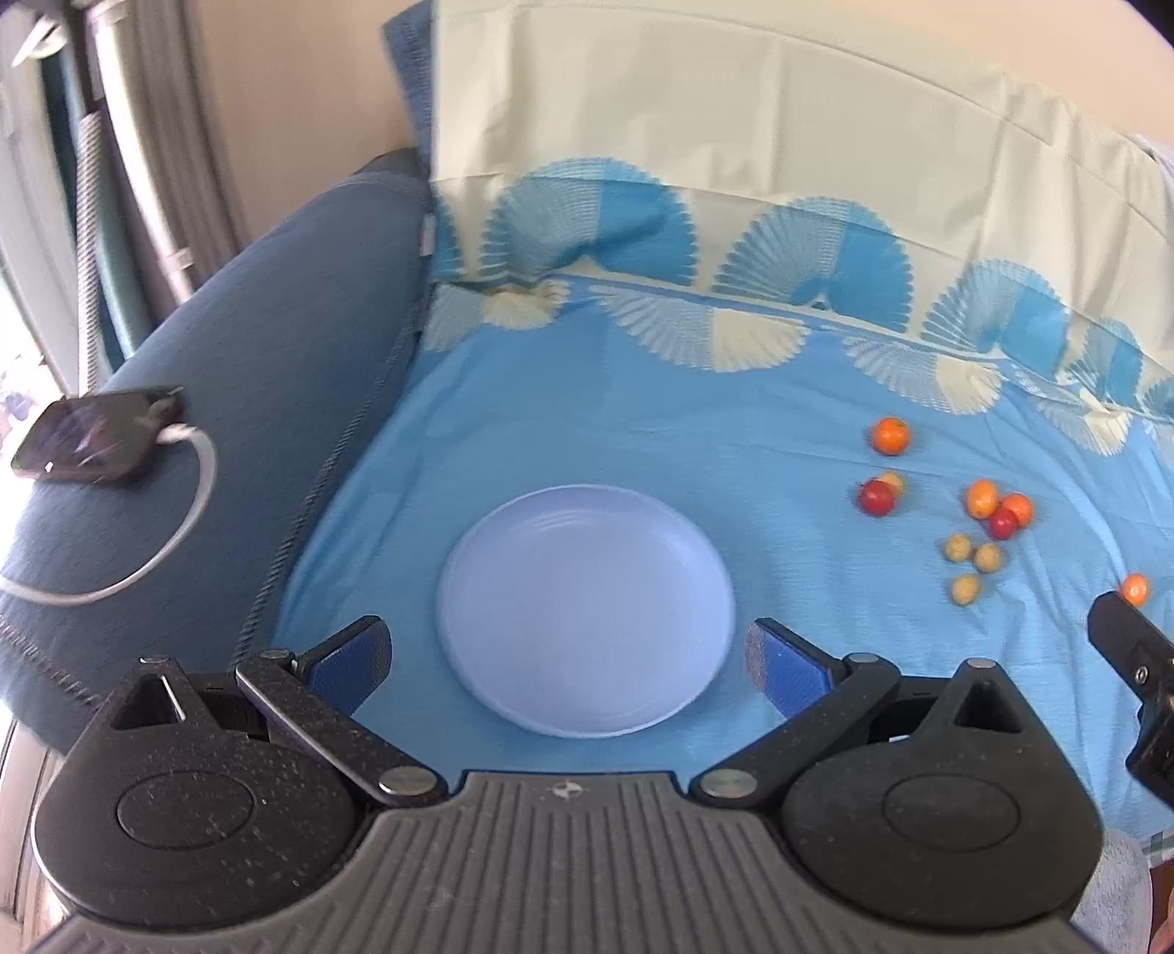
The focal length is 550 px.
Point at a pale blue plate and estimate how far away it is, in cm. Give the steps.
Location: (587, 609)
Edge pixels: (435, 612), (734, 612)
Span in the image = 734 − 435 = 299 px
Real span ≈ 19.7 cm
Distance from the camera = focal length × real span ÷ span in the image = 550 × 19.7 ÷ 299 = 36.2 cm
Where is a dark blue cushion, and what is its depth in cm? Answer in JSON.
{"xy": [293, 352], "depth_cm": 36.9}
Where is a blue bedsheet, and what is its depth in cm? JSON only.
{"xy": [587, 410], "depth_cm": 50.5}
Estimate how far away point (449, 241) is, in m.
0.581
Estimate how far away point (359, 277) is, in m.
0.456
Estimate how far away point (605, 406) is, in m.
0.509
